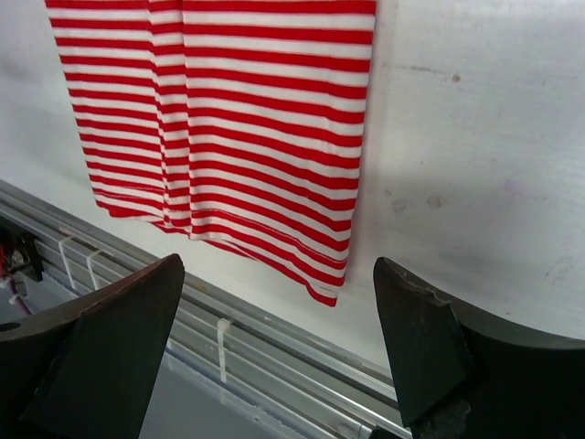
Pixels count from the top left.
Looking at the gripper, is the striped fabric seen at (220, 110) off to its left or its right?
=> Left.
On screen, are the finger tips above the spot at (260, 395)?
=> Yes.
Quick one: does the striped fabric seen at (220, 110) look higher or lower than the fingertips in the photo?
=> Higher.
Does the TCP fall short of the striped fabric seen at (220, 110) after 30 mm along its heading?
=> Yes.
